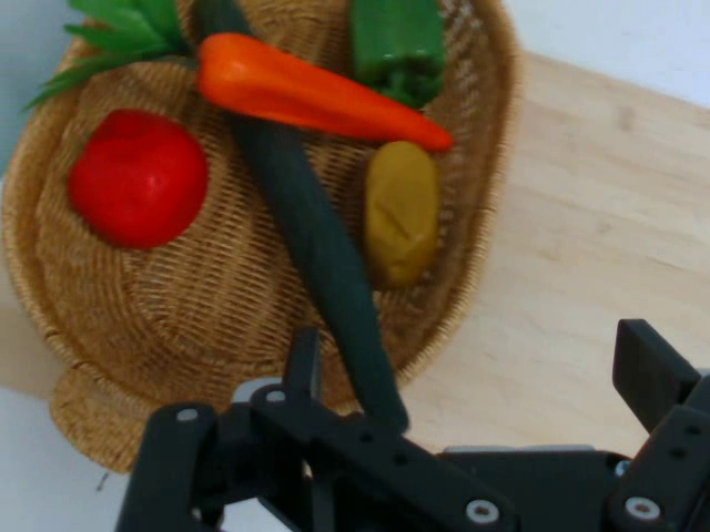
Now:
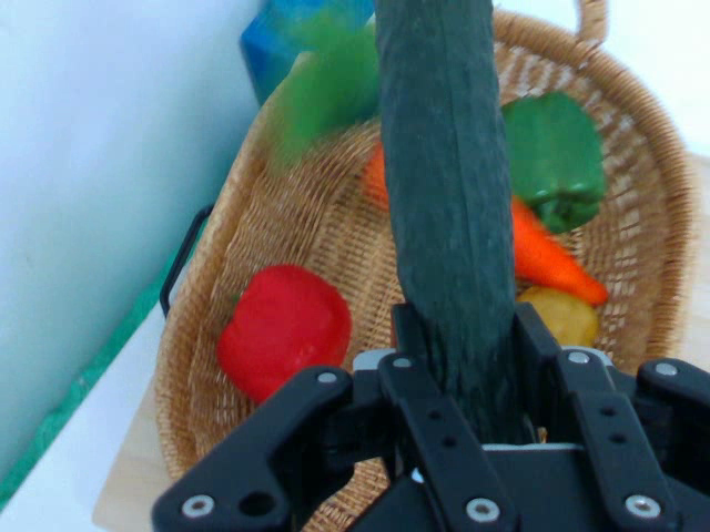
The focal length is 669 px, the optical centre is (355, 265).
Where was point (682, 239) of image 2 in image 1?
[508, 98]
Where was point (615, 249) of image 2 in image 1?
[457, 125]
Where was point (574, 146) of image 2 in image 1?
[419, 18]
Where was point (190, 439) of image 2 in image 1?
[38, 263]
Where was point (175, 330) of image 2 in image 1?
[24, 156]
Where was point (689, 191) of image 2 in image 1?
[514, 58]
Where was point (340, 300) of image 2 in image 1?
[195, 143]
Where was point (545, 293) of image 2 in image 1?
[388, 146]
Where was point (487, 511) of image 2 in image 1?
on the gripper
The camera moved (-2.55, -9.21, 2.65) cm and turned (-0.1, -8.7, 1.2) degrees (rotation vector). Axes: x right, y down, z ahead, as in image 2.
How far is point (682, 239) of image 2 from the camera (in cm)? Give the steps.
In image 1: (508, 98)
Lens distortion: small
Without the rotation = (508, 98) rotated by (0.1, 8.7, -1.2) degrees = (616, 84)
Shift in y = 84 - 239 = -155 px
Pixels from centre = 84 - 265 = -181 px
Depth = (focal length × move down - pixels from centre × move ahead) / shift = (669 × (-9.21) - (-181) × 2.65) / (-155) = (-6161.49 - (-479.65)) / (-155) = -5681.84 / (-155) = 36.7 cm
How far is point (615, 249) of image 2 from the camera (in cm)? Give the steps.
In image 1: (457, 125)
Lens distortion: small
Without the rotation = (457, 125) rotated by (0.1, 8.7, -1.2) degrees = (561, 116)
Shift in y = 116 - 249 = -133 px
Pixels from centre = 116 - 265 = -149 px
Depth = (focal length × move down - pixels from centre × move ahead) / shift = (669 × (-9.21) - (-149) × 2.65) / (-133) = (-6161.49 - (-394.85)) / (-133) = -5766.64 / (-133) = 43.4 cm
